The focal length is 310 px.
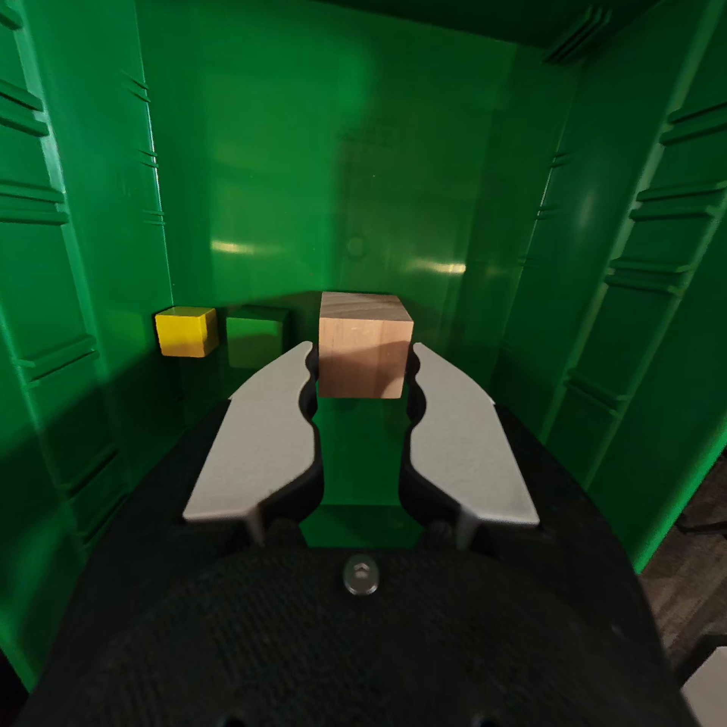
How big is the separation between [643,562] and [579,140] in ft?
0.564

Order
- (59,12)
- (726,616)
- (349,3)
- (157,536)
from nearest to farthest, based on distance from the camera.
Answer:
1. (157,536)
2. (59,12)
3. (349,3)
4. (726,616)

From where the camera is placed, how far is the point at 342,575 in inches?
1.98

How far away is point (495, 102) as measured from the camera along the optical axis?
13.7 centimetres

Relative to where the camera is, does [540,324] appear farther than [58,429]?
Yes

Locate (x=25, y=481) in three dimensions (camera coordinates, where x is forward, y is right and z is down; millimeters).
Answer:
(93, -103, 36)

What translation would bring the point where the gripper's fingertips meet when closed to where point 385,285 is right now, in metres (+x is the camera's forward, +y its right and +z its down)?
(0.017, 0.012, -0.035)

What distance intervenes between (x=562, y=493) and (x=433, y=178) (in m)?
0.141

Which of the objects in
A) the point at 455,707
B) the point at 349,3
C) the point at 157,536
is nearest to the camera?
the point at 455,707

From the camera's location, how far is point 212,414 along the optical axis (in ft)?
0.289

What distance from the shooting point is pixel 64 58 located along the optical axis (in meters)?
0.092

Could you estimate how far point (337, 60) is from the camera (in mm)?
126

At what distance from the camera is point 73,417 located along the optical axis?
10.7 cm

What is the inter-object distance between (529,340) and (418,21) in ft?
0.482

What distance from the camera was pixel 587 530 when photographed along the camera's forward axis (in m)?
0.062

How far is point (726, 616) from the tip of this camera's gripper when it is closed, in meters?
2.987

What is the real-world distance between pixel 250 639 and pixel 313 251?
0.478 feet

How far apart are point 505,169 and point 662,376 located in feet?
0.368

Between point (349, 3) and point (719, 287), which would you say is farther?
point (349, 3)

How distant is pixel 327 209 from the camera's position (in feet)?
0.481

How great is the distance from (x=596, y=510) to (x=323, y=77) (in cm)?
17.6

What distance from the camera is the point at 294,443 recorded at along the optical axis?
79 millimetres

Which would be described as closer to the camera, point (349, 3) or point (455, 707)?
point (455, 707)

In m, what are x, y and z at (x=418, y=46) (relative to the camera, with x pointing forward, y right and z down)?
(0.127, 0.023, -0.132)

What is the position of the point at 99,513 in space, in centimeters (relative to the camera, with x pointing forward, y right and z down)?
(12.3, -10.6, 6.0)

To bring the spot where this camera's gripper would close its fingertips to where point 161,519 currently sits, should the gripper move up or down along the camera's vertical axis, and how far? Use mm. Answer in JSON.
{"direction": "down", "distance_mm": 39}

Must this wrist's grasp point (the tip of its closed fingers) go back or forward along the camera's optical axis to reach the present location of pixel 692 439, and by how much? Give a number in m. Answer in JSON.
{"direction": "back", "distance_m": 0.051}
